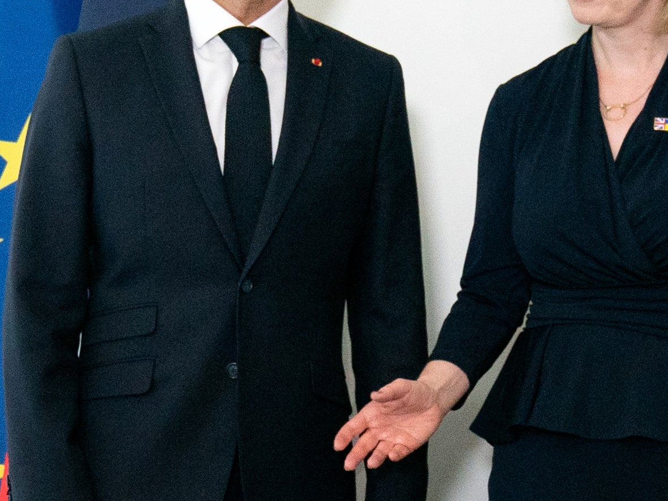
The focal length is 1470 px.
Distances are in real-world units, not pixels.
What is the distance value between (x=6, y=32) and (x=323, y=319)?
43.4 inches

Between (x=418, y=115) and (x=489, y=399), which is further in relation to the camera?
(x=418, y=115)

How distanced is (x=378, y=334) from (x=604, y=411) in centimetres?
41

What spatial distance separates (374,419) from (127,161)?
565 millimetres

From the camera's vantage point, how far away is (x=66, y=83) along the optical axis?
2.38 m

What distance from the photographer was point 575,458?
230 cm

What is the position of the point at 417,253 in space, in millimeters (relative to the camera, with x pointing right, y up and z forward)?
(144, -5, 2526)

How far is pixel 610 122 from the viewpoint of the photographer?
245cm

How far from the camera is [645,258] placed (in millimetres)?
2317

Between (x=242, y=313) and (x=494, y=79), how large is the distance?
1032 millimetres

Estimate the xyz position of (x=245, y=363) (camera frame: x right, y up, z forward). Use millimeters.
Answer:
(-137, -176, 2303)

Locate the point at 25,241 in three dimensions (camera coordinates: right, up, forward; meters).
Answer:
(-0.47, 0.01, 2.30)

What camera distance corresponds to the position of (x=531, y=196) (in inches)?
95.0

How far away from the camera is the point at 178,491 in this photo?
7.36 ft

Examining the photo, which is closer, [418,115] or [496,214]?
[496,214]

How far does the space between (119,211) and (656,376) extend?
34.7 inches

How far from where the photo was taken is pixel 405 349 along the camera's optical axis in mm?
2435

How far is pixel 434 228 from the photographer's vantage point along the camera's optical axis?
3.11 m

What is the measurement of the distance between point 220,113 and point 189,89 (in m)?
0.07

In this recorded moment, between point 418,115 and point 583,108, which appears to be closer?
point 583,108

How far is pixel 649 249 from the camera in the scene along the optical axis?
7.61 feet
